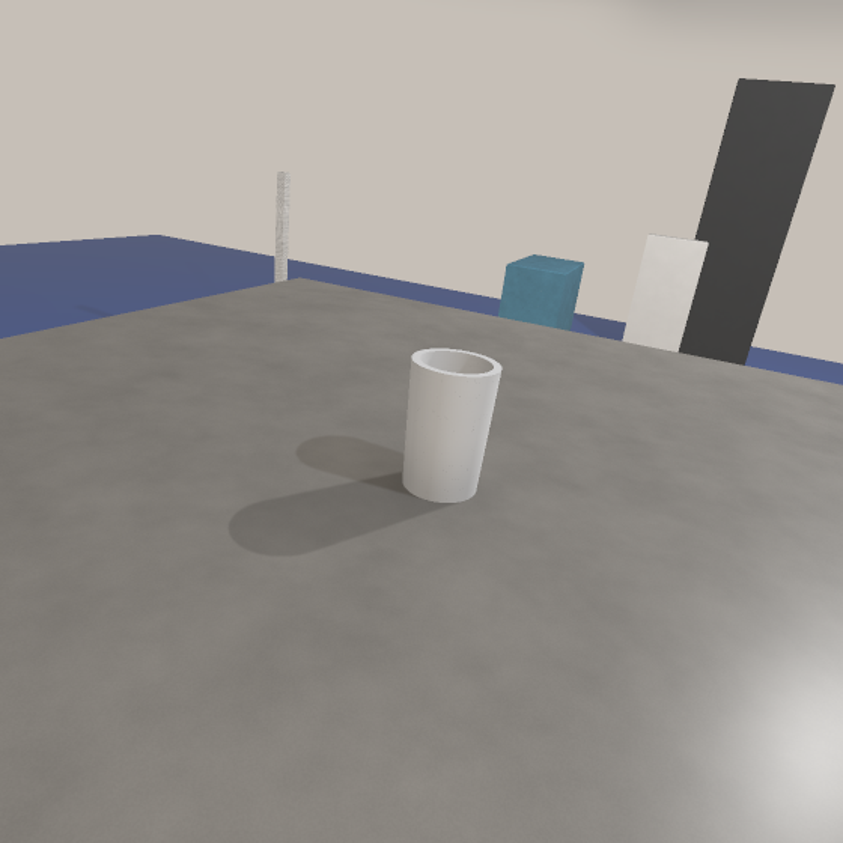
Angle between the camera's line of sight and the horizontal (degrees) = 22
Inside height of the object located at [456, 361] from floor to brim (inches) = 2.9
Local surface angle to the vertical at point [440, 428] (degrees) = 2
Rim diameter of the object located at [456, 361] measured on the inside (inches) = 1.6
